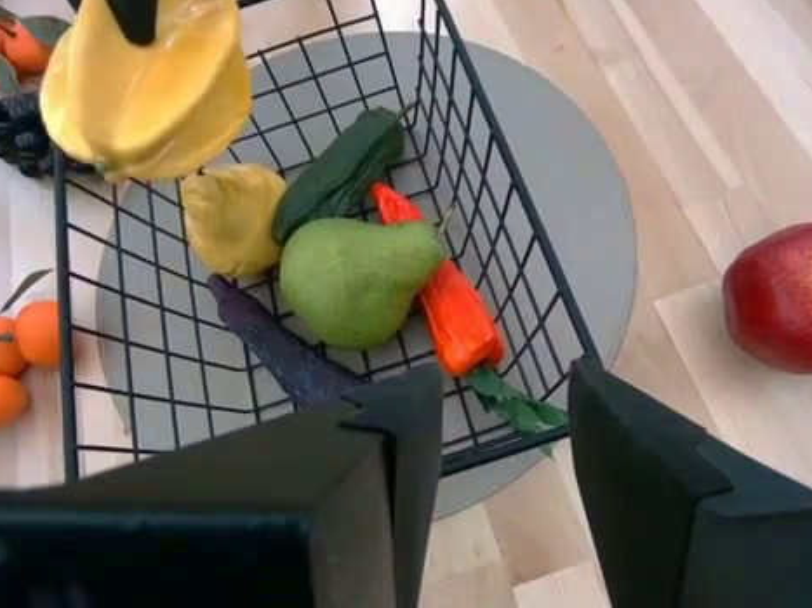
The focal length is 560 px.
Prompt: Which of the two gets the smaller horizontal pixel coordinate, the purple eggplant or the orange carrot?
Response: the purple eggplant

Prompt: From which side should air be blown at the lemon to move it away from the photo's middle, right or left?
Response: right

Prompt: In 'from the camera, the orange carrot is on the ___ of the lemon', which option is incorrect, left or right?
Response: left

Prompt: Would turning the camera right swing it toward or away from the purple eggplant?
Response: away from

